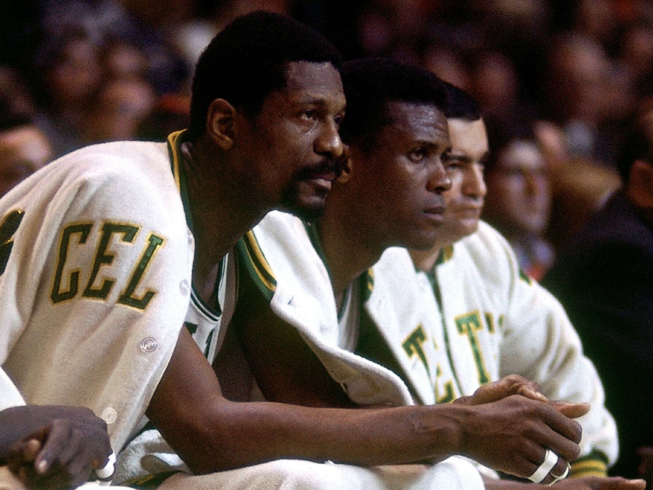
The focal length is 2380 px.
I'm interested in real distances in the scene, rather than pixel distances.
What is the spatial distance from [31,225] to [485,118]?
5.32 metres

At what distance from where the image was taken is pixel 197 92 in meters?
5.68

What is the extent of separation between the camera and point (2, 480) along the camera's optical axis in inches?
143

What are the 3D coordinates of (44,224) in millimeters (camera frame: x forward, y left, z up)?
(5005, 595, 43)

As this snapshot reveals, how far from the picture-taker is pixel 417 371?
6.62 m

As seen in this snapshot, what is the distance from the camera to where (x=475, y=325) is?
756cm

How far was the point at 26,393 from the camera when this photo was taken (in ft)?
16.5

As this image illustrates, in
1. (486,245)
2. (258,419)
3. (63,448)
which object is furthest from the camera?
(486,245)

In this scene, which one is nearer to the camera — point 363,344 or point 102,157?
point 102,157

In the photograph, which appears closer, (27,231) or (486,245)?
(27,231)

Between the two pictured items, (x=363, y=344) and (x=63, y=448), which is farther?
(x=363, y=344)

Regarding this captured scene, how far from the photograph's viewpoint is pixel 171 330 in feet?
16.0

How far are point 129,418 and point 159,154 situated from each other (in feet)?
2.80

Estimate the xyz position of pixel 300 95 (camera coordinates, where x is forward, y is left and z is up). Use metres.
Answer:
(5.46, 0.06, 0.34)

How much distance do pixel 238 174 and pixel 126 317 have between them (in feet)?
2.30

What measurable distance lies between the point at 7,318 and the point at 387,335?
175 centimetres

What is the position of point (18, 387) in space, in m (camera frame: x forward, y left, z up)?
(5.07, 0.66, -0.30)

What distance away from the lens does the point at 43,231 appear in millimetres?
4989

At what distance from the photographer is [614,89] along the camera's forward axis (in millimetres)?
15916

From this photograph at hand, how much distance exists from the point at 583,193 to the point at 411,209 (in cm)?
496

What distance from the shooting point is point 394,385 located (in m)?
5.61

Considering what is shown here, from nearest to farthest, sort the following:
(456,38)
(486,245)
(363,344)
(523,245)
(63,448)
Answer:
(63,448) < (363,344) < (486,245) < (523,245) < (456,38)

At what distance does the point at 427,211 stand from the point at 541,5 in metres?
10.2
